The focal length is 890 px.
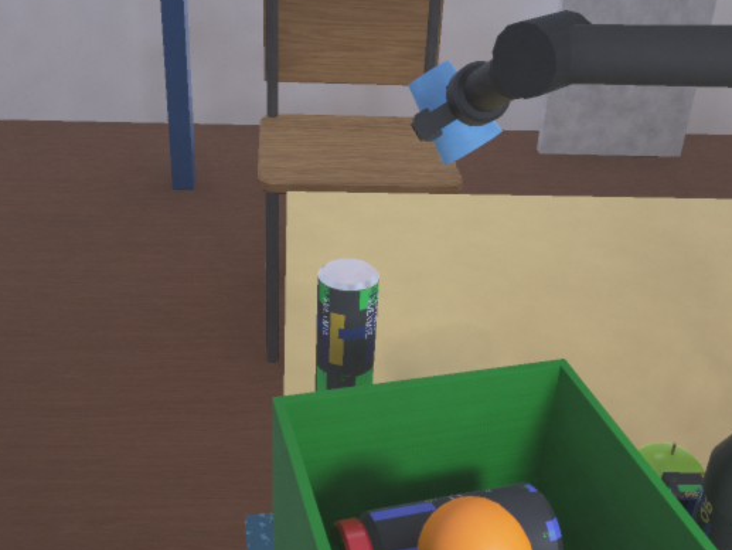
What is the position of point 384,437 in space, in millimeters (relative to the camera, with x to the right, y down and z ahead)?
(12, 106, 582)

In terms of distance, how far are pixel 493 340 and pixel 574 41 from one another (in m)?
0.367

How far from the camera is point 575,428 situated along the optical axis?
58.1 cm

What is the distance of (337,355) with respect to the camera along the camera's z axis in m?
0.778

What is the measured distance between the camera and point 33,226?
8.588 feet

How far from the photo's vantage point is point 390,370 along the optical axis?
871mm

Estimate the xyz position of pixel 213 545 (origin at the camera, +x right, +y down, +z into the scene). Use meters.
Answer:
(-0.271, 0.479, 1.591)

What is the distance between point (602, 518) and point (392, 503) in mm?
143

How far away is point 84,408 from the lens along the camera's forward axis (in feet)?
6.250

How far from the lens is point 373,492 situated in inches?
23.78

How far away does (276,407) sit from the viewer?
0.541 m

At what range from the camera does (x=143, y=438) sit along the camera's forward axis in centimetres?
183.0

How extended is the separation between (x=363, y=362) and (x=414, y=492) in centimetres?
19.1

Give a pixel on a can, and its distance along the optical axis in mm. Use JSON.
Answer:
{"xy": [346, 323], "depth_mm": 761}
